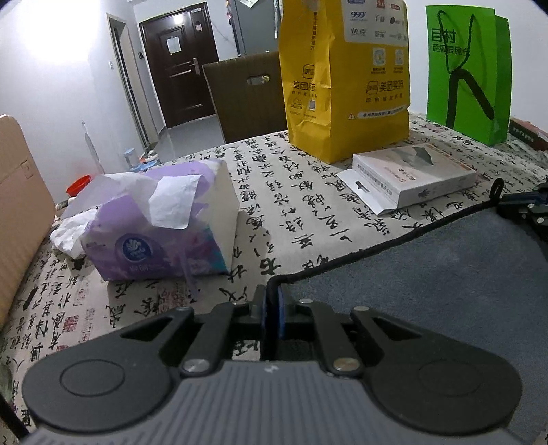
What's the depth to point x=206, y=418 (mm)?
around 40 millimetres
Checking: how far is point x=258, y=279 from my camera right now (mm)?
around 196 millimetres
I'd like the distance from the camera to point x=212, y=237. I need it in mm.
around 178 millimetres
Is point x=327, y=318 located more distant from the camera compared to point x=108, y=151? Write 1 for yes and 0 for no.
0
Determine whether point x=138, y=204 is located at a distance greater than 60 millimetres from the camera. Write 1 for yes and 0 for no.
1
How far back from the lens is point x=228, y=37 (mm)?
around 3222 millimetres
